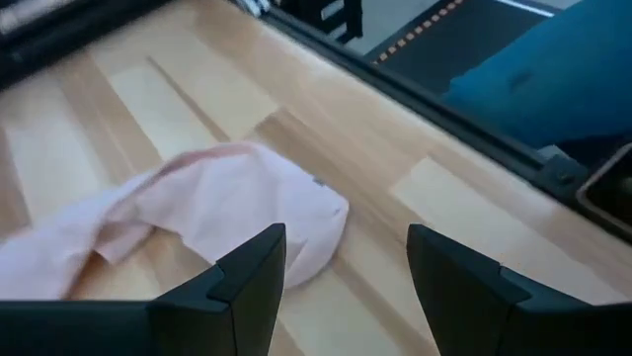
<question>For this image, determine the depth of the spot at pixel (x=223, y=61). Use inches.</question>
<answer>10.6 inches</answer>
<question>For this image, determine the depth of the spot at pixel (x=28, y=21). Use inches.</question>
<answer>12.5 inches</answer>
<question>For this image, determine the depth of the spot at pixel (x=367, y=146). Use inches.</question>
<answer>7.8 inches</answer>
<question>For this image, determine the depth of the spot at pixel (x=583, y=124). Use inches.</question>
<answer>20.5 inches</answer>
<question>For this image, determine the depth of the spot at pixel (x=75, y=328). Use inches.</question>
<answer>1.4 inches</answer>
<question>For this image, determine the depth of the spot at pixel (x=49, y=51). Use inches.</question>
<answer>12.0 inches</answer>
